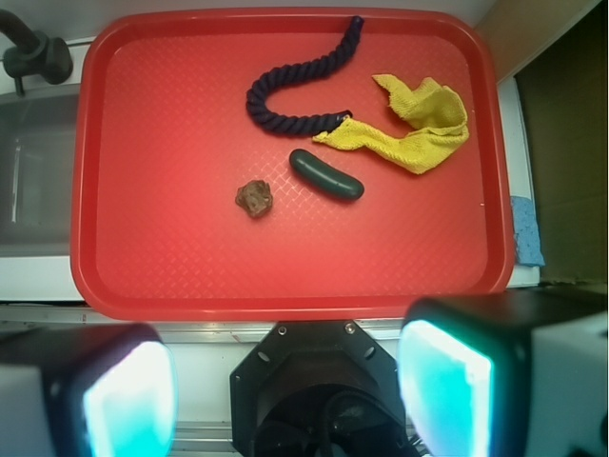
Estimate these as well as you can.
I'd like the real length of the plastic pickle, please. -> 7.1 centimetres
I'd like to know the width of the plastic pickle. -> 2.2 centimetres
Guess how far the red tray is from the lens. -> 28.7 centimetres
Depth-wise, the yellow cloth or the grey sink: which comes first? -> the yellow cloth
Tell me the distance from the viewpoint to the plastic pickle. -> 27.4 centimetres
